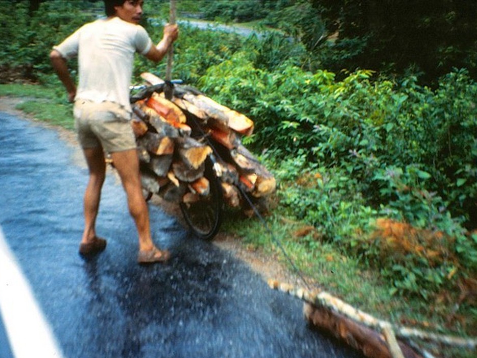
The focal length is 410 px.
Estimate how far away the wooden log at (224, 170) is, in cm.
423.0
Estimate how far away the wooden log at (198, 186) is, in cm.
416.0
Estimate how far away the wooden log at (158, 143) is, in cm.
405.9
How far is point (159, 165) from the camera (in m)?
4.160
